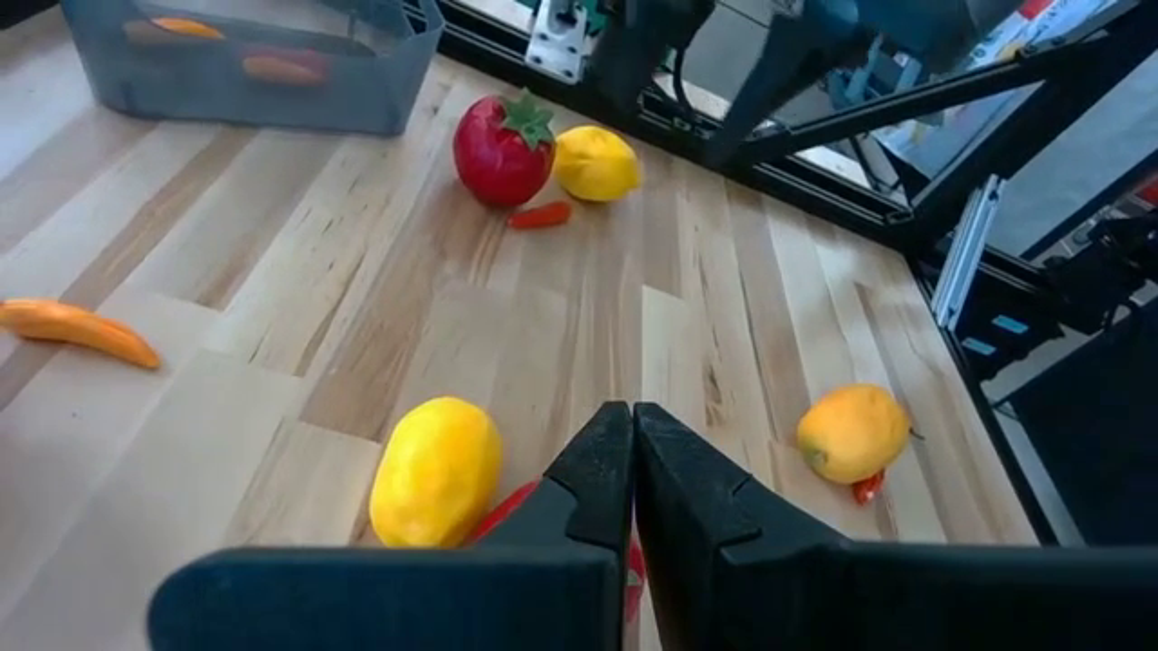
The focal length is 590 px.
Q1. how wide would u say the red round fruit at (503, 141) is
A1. 2.5 inches

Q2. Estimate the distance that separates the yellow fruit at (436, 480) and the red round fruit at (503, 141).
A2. 8.9 inches

